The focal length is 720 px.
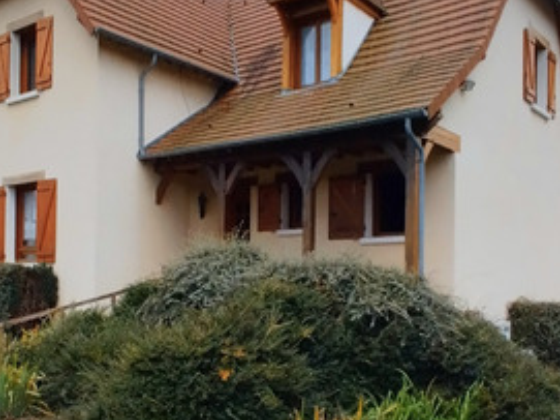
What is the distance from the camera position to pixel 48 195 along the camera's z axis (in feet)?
46.3

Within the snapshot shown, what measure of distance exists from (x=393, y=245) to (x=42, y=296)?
654cm

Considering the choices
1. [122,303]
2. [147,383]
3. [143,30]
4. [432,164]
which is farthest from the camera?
[143,30]

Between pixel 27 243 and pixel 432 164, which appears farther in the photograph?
pixel 27 243

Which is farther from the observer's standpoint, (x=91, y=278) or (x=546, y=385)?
(x=91, y=278)

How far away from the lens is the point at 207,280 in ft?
28.3

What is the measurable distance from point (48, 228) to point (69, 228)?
594mm

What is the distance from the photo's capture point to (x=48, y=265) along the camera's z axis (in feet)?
45.1

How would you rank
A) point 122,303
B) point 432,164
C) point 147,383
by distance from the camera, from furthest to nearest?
1. point 432,164
2. point 122,303
3. point 147,383

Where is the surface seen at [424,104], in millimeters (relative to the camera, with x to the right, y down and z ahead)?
(2082, -1492, 10872)

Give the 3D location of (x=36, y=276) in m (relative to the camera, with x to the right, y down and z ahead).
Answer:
(-4.57, 1.24, 13.31)

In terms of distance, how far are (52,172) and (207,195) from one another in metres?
3.17

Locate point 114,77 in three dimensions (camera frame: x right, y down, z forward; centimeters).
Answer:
(-314, -246, 1398)

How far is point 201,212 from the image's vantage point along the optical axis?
50.1 feet

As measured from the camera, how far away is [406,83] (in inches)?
473

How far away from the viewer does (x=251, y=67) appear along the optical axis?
16021 millimetres

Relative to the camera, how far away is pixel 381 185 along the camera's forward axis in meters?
13.1

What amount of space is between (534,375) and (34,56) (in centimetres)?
1239

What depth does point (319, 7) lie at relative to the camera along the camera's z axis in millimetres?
14096

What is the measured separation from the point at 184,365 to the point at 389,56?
8.50m

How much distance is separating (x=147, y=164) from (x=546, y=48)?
8.59 meters

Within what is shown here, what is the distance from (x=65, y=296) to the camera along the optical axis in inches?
537

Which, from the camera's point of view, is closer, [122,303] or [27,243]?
[122,303]
